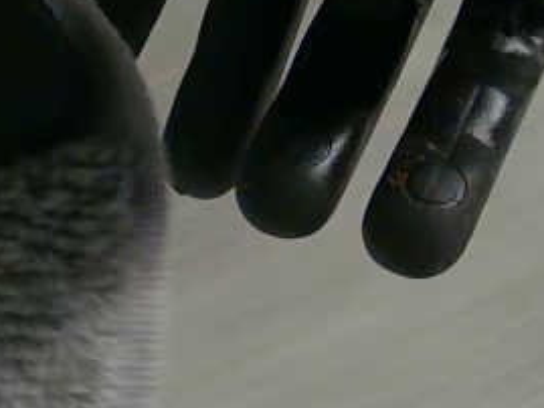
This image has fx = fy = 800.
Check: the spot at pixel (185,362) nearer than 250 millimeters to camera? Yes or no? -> No.
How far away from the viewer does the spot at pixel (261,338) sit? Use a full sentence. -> The distance from the camera to the spot at pixel (261,338) comes out to 549 millimeters.
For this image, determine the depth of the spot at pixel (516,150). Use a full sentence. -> Judging by eye, the spot at pixel (516,150) is 541 millimeters from the camera.
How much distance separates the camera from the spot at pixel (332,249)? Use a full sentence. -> From the lens, the spot at pixel (332,249) is about 549 millimeters away.
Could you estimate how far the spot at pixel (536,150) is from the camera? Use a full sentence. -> Measured from the camera, the spot at pixel (536,150) is 539 millimeters away.
